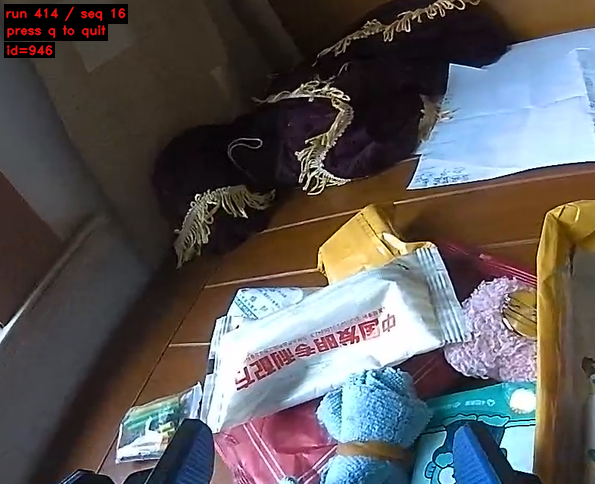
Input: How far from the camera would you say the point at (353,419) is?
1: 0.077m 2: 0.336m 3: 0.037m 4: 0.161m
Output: 4
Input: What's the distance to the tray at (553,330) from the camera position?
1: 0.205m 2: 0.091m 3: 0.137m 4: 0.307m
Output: 3
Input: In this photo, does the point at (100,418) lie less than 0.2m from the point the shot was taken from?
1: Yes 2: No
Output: 2
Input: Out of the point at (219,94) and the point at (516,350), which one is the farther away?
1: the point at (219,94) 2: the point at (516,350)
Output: 1
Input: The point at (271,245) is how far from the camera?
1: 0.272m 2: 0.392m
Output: 2
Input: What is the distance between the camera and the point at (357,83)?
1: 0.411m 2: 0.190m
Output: 1
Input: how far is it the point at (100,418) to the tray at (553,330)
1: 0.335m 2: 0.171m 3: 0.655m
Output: 1
